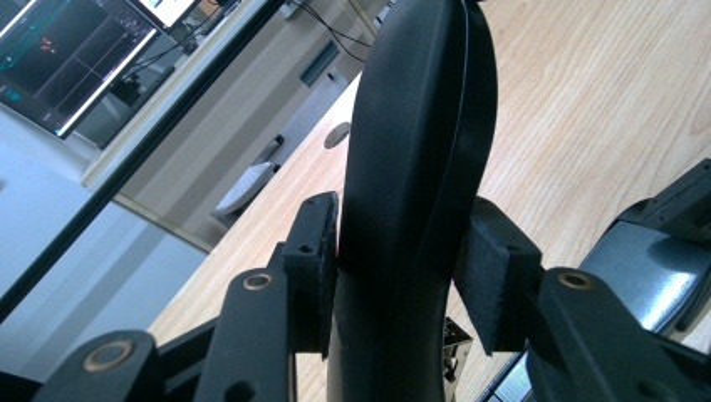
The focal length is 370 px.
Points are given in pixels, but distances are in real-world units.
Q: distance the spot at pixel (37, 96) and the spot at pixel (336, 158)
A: Approximately 161.3cm
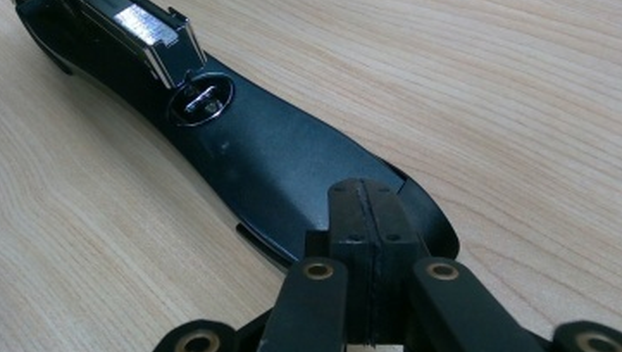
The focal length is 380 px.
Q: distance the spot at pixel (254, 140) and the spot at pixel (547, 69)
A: Approximately 12.8cm
